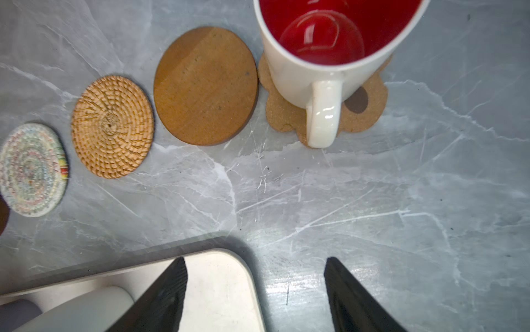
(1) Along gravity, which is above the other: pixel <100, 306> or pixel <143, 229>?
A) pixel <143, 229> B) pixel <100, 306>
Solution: B
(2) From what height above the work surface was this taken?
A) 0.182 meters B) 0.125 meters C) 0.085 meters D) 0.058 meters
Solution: A
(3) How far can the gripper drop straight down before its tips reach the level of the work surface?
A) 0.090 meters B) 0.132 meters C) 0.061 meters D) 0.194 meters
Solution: A
